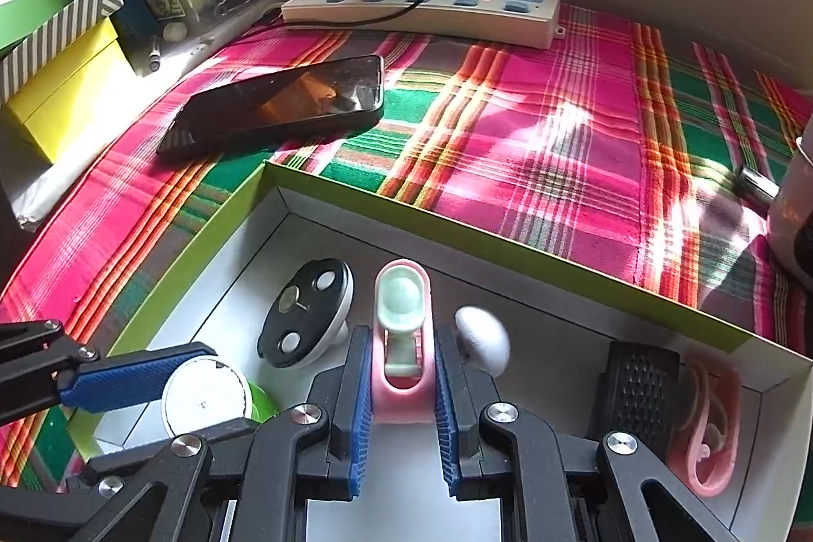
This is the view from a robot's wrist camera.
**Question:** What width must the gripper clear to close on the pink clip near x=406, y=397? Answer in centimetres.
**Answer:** 1.7 centimetres

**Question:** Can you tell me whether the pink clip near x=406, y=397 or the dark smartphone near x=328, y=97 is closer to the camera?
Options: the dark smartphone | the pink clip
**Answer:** the pink clip

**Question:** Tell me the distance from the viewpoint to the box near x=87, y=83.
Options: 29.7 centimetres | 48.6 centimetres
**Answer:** 29.7 centimetres

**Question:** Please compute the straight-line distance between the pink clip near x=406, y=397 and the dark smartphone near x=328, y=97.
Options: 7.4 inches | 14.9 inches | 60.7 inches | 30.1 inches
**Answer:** 7.4 inches

